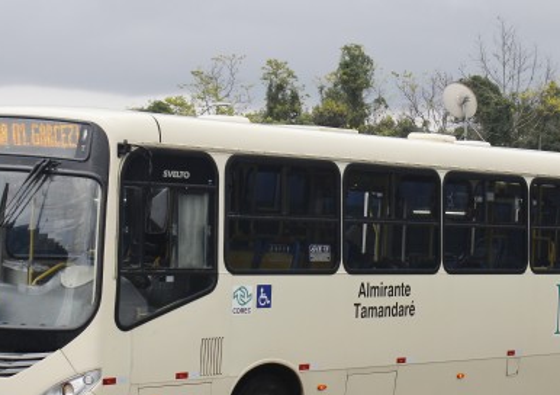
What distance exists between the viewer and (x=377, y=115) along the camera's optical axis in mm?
46362

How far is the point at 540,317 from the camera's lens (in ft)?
47.0

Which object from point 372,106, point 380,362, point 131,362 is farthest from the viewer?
point 372,106

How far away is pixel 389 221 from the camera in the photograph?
41.3ft

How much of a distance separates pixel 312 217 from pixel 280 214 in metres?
0.39

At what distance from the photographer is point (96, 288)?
1000 centimetres

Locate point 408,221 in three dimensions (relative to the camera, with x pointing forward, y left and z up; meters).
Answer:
(12.78, -1.19, -0.22)

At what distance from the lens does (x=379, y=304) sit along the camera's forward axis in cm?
1243

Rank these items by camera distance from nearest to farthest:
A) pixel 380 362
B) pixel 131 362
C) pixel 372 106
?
pixel 131 362
pixel 380 362
pixel 372 106

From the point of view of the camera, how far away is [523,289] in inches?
557

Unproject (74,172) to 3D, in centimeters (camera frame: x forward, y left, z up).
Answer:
(1019, 151, 19)

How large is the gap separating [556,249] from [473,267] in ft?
4.98

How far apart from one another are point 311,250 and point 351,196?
2.36 ft

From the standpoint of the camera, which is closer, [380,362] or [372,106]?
[380,362]

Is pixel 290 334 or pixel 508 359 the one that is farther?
pixel 508 359

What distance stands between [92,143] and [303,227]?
2268mm

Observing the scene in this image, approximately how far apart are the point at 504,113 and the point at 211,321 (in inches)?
1331

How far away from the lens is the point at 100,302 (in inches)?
393

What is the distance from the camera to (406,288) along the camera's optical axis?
1274cm

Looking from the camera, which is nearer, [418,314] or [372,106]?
[418,314]

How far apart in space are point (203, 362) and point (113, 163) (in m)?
1.74

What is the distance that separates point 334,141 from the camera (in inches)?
477

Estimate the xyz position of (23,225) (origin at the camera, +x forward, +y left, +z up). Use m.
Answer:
(10.20, 1.88, -0.21)
